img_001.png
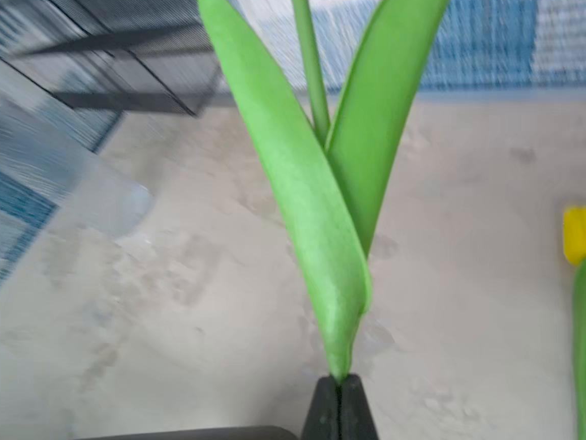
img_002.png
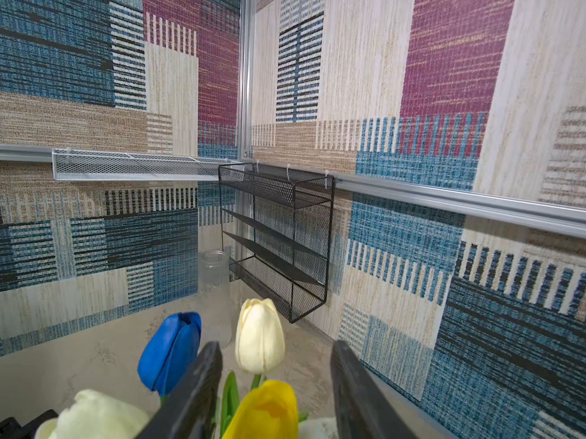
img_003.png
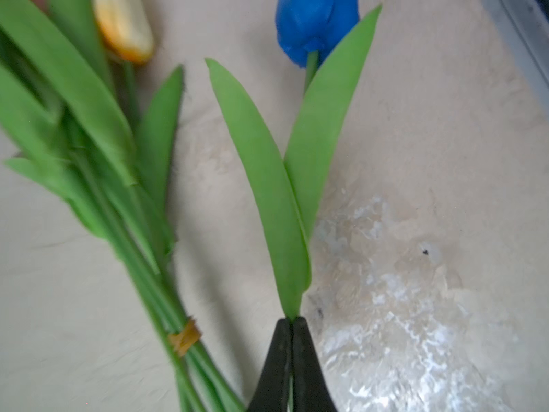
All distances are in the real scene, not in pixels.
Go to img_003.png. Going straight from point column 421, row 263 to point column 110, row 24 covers 201 mm.
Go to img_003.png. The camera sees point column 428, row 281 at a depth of 114 mm.
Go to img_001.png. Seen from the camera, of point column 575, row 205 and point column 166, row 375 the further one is point column 166, row 375.
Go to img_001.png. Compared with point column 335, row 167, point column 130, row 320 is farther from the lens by 369 mm.
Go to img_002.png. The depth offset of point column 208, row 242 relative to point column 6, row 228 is 346 mm.
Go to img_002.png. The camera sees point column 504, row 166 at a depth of 385 mm.
